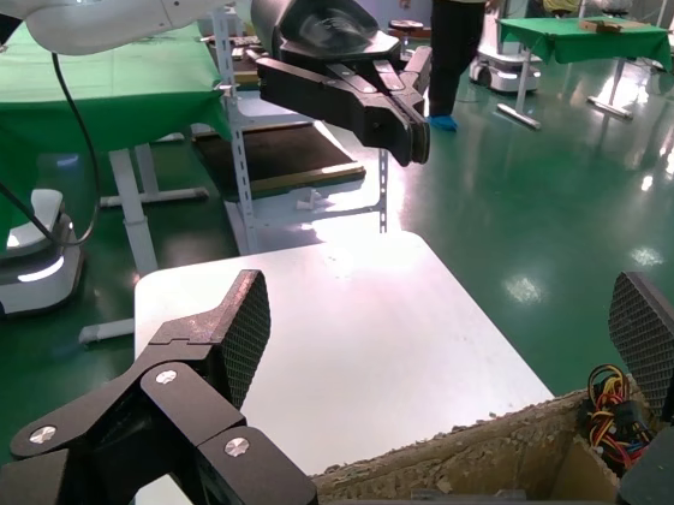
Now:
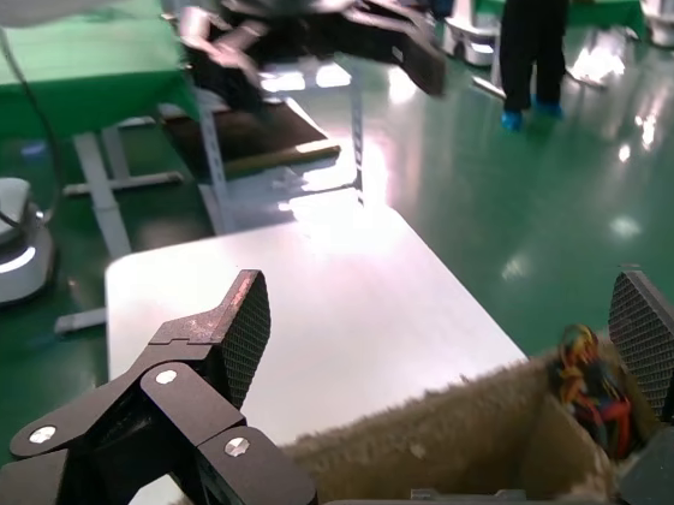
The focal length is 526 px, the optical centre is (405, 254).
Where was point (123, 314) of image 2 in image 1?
[148, 327]
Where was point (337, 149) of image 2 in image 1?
[361, 171]
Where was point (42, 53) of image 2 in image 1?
[85, 72]
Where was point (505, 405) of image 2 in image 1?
[532, 443]
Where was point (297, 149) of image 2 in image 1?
[323, 170]
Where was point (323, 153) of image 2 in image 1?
[348, 175]
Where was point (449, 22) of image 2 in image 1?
[476, 49]
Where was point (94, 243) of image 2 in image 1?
[121, 255]
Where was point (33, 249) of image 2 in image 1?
[62, 259]
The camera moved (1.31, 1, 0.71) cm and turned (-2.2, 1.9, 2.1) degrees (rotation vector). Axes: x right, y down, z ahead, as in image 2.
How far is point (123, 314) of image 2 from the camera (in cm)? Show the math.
Match in image 1: (148, 327)
Lens distortion: small
Without the rotation = (148, 327) rotated by (2.2, -1.9, -2.1) degrees = (130, 317)
Shift in x = 130 − 123 = 7 px, too small to triangulate
Depth by eye ≈ 85.2 cm
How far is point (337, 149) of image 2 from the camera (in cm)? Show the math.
Match in image 1: (361, 171)
Lens distortion: small
Without the rotation = (361, 171) rotated by (2.2, -1.9, -2.1) degrees = (340, 152)
Shift in x = 340 − 337 = 3 px, too small to triangulate
Depth by eye ≈ 196.7 cm
